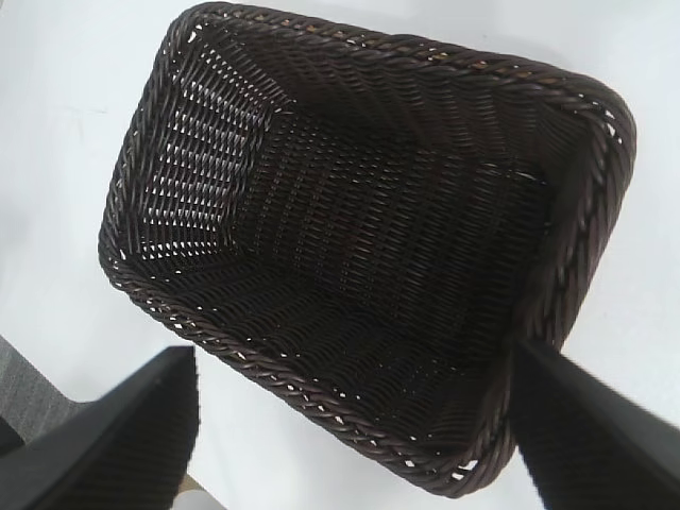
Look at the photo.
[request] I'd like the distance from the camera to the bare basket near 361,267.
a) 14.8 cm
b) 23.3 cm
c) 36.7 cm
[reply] c
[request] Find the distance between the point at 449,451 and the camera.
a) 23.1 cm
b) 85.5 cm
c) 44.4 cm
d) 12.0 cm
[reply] a
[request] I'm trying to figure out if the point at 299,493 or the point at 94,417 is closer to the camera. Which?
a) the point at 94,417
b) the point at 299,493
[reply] a
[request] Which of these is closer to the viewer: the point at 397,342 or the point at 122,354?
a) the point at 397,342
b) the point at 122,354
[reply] a
